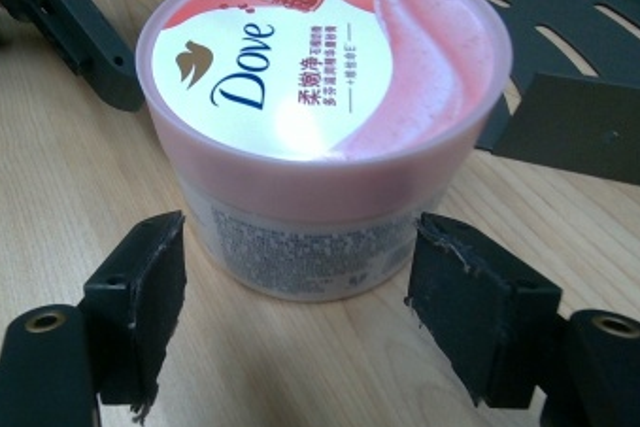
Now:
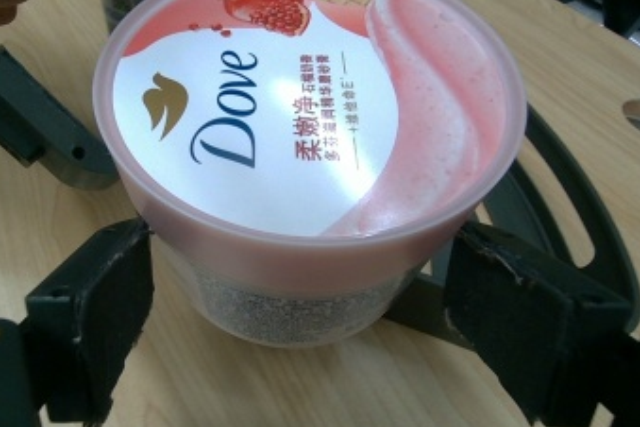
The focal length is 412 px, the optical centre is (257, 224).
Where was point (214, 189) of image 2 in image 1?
moved
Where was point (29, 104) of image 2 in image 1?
moved
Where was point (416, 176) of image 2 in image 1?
moved
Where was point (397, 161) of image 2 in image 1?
moved
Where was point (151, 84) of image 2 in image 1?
moved
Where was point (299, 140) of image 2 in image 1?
moved
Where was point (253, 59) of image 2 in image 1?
moved
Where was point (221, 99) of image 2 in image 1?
moved
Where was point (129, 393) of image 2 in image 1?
hidden
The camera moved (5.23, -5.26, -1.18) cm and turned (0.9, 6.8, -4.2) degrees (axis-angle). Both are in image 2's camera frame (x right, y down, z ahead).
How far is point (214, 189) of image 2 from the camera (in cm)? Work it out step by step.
In image 1: it moved, so can't triangulate
Estimated depth ≈ 6.7 cm
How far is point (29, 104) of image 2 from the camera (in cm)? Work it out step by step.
In image 1: it moved, so can't triangulate
Estimated depth ≈ 9.3 cm
